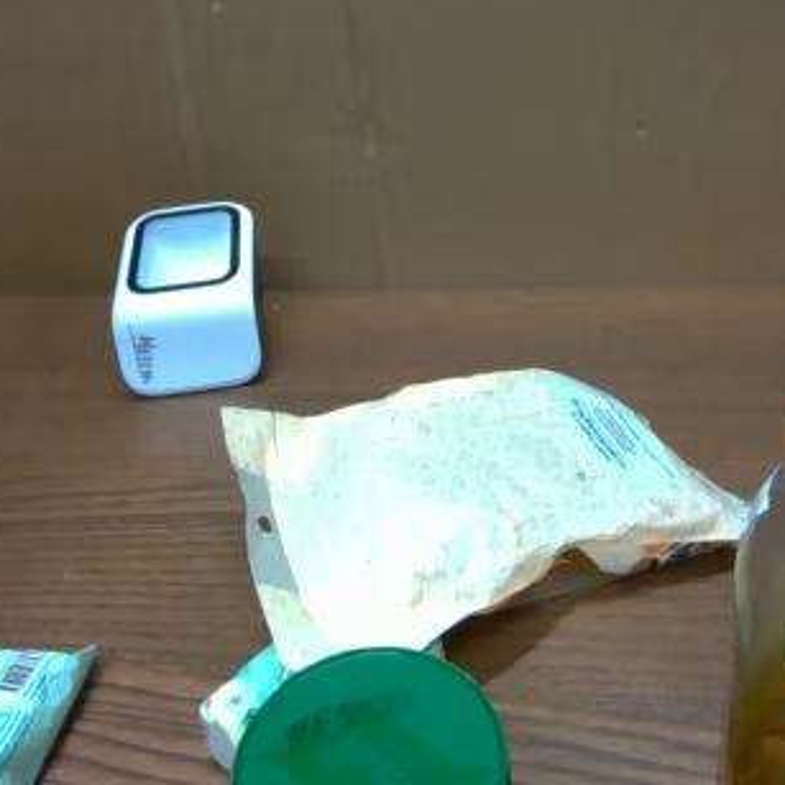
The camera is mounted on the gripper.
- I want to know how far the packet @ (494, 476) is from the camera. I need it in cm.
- Around 34.9 cm.
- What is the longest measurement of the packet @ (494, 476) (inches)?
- Around 7.4 in.
